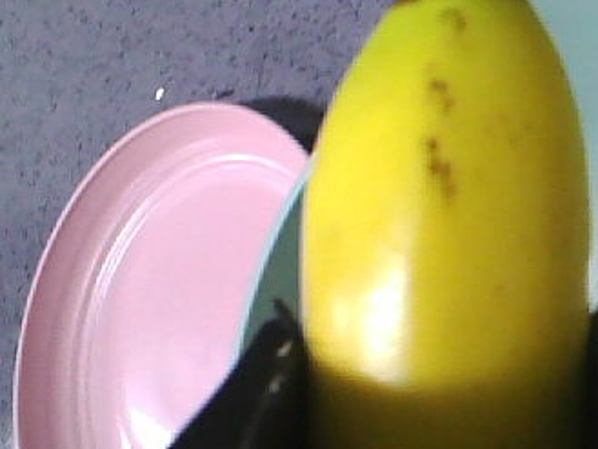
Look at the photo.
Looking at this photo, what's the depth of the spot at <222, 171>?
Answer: 39.2 cm.
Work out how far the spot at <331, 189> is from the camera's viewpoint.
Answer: 9.6 cm.
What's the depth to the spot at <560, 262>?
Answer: 9.0 cm.
